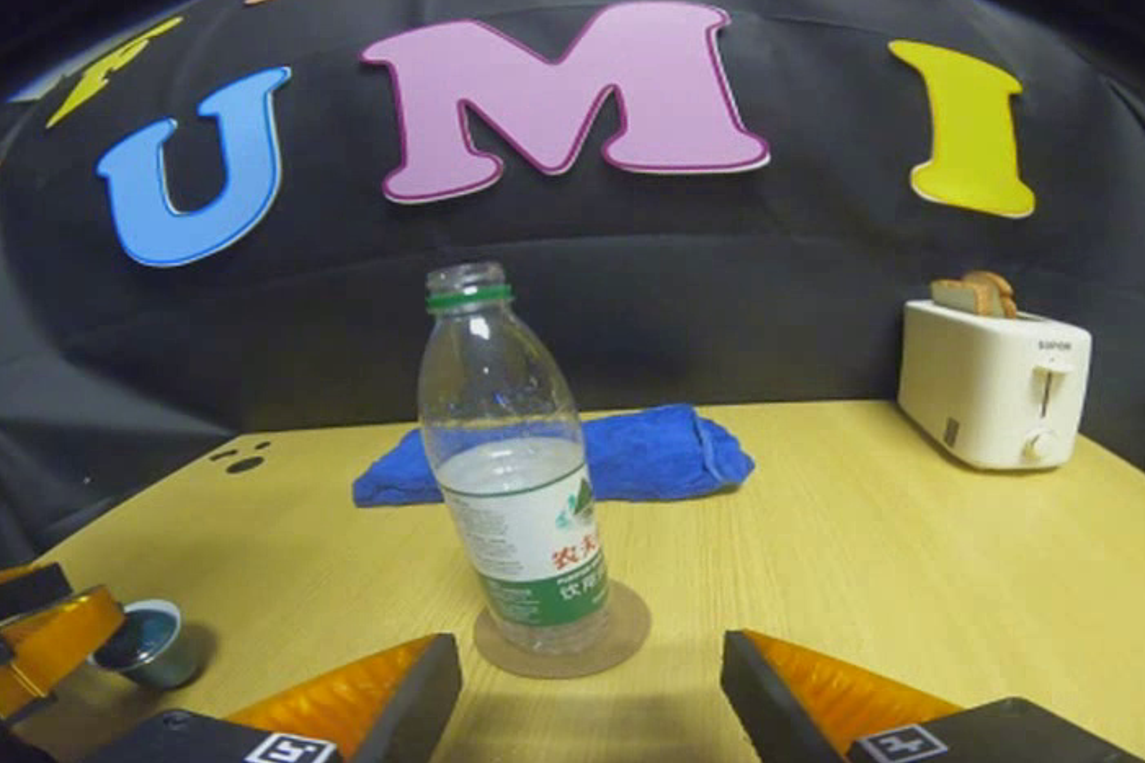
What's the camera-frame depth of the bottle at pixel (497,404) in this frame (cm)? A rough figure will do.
19 cm from the camera.

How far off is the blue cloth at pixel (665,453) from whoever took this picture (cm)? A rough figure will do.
Close to 45 cm.

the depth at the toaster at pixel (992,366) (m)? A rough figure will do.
Roughly 0.32 m from the viewpoint.

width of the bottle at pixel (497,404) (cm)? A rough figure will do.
6 cm or so.

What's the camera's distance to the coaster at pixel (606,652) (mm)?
About 257 mm.

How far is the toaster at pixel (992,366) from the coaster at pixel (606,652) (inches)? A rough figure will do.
They're about 15 in apart.

